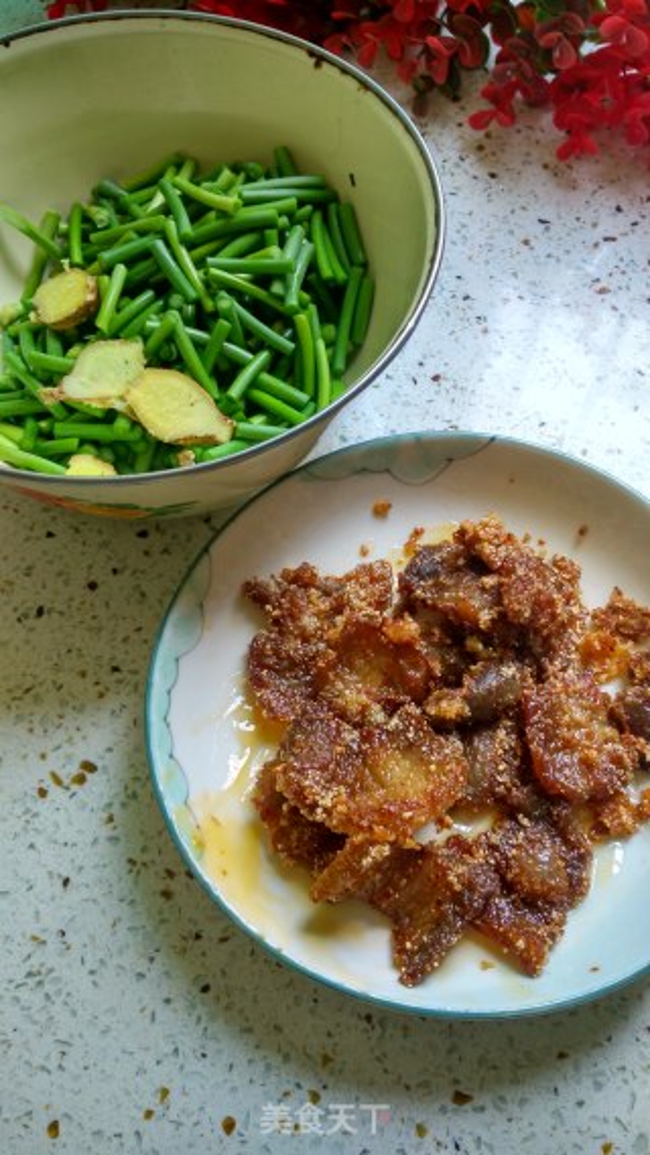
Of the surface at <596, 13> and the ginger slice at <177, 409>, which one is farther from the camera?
surface at <596, 13>
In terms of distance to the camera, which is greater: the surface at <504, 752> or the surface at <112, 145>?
surface at <112, 145>
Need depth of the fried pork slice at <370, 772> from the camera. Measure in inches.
19.6
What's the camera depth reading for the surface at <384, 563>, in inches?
21.6
